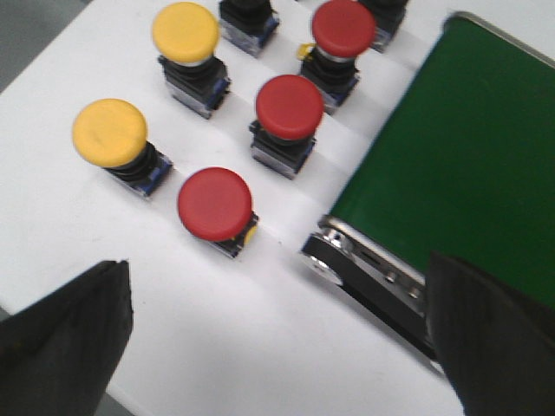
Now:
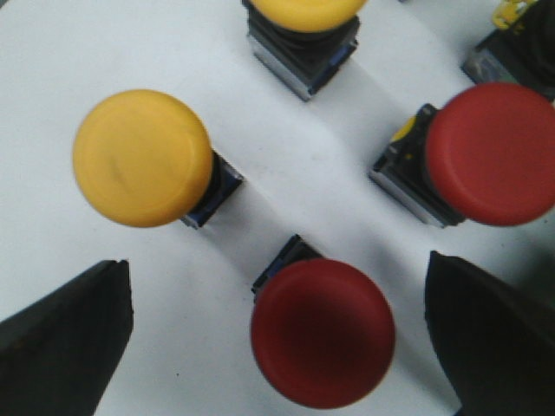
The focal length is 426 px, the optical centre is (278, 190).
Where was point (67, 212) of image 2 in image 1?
[57, 208]
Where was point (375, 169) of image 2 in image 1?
[251, 146]
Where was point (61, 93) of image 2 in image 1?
[48, 135]
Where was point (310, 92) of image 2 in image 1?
[206, 109]
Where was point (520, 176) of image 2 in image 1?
[300, 112]
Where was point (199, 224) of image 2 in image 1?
[148, 195]
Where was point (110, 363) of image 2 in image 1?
on the gripper
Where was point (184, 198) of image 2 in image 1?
[134, 146]
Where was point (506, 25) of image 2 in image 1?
[304, 58]
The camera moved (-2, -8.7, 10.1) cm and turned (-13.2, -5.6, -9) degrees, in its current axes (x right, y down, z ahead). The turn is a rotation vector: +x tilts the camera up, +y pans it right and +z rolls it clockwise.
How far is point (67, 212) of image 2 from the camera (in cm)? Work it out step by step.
Match in image 1: (57, 208)
Lens distortion: small
With the camera's turn undone = (57, 208) rotated by (13.2, 5.6, 9) degrees = (110, 79)
Shift in y = 79 - 212 = -133 px
Pixels from centre = 79 - 190 = -111 px
Depth = (focal length * move down - pixels from centre * move ahead) / shift = (426 * (-8.7) - (-111) * 10.1) / (-133) = (-3706.2 - (-1121.1)) / (-133) = -2585.1 / (-133) = 19.4 cm
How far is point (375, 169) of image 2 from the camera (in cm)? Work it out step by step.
Match in image 1: (251, 146)
Lens distortion: small
With the camera's turn undone = (251, 146) rotated by (13.2, 5.6, 9) degrees = (308, 42)
Shift in y = 42 - 169 = -127 px
Pixels from centre = 42 - 190 = -148 px
Depth = (focal length * move down - pixels from centre * move ahead) / shift = (426 * (-8.7) - (-148) * 10.1) / (-127) = (-3706.2 - (-1494.8)) / (-127) = -2211.4 / (-127) = 17.4 cm
